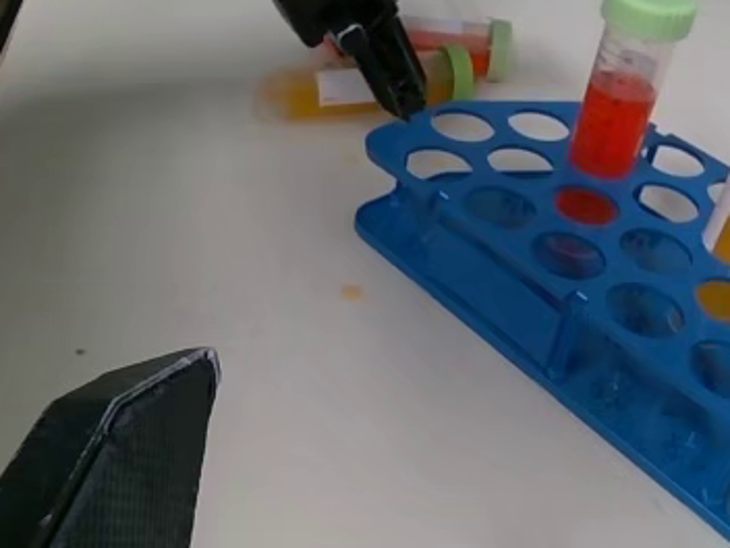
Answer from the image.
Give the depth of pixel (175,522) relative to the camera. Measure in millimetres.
About 85 millimetres.
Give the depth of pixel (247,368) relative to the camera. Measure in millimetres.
About 299 millimetres.
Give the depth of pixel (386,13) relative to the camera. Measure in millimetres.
About 386 millimetres.
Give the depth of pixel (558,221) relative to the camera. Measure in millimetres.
About 308 millimetres.
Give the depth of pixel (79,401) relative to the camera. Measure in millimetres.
About 79 millimetres.
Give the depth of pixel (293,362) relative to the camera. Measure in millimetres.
About 303 millimetres.
